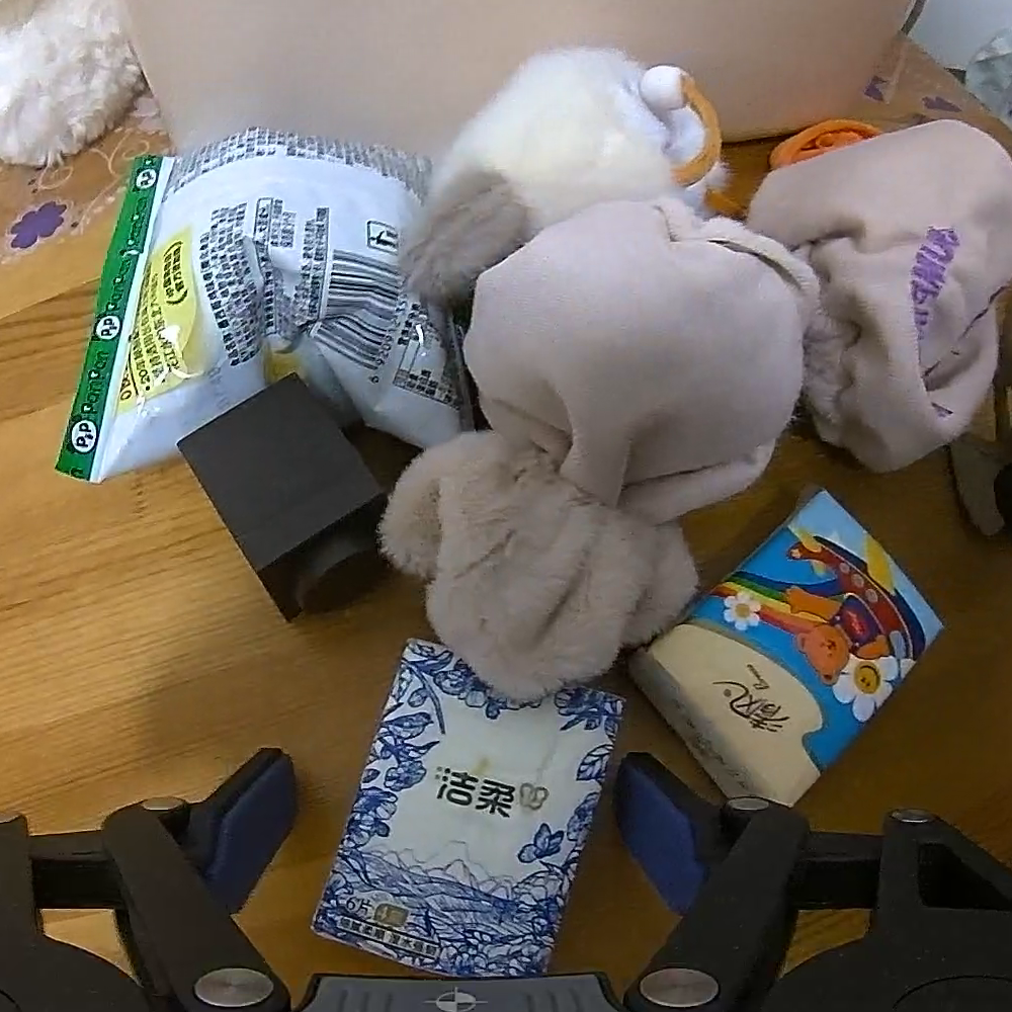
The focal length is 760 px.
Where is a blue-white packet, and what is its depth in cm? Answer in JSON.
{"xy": [479, 790], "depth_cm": 15.6}
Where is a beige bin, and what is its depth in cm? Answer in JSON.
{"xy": [349, 32], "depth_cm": 13.5}
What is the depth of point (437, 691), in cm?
16.3
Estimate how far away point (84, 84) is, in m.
0.213
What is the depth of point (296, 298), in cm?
15.8
